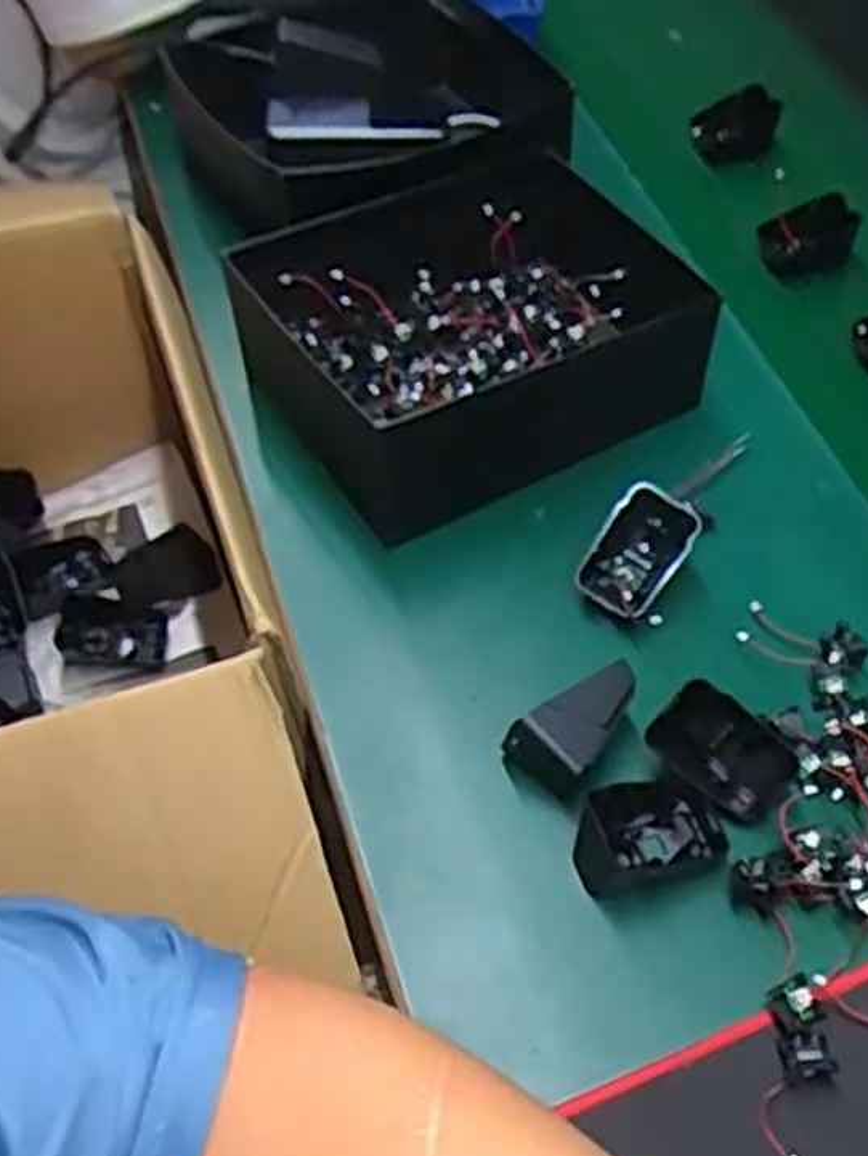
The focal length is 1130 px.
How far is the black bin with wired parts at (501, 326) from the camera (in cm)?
72.1
